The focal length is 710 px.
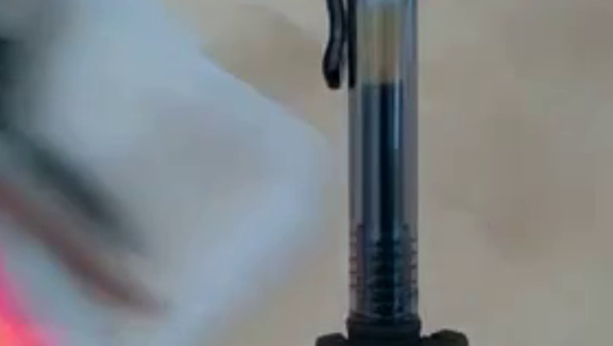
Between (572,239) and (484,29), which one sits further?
(484,29)

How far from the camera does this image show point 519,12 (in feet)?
0.87

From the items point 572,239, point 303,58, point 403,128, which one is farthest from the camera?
point 303,58

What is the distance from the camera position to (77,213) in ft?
0.83

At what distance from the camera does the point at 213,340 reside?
23.1cm

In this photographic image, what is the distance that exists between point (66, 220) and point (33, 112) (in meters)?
0.04

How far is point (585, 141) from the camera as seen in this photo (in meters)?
0.24

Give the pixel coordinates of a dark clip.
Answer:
(336, 64)

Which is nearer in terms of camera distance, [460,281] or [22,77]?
[460,281]

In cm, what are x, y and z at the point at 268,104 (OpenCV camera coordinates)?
(-1.4, -2.4, 25.6)

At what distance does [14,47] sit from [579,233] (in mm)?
217

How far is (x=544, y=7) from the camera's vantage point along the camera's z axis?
0.26m

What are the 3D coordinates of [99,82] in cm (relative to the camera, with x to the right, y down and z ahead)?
(-7.7, -3.3, 26.8)

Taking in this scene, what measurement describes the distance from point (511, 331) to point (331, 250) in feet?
0.21

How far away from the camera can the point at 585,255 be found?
0.752 ft

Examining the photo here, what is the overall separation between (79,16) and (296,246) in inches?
4.95

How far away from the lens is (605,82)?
0.820 ft

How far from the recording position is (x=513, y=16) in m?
0.26
